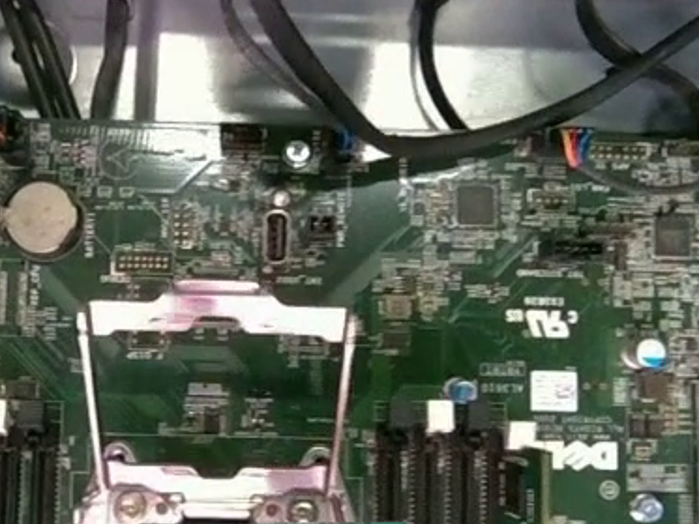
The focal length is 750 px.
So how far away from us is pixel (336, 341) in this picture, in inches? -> 8.2 inches
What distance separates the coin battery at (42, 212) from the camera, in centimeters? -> 19.8 centimeters
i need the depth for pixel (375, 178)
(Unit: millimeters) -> 219 millimeters
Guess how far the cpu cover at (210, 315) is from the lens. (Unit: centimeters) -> 20.4 centimeters
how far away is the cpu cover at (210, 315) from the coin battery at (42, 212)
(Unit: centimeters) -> 5.4 centimeters
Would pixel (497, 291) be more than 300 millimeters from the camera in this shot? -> no
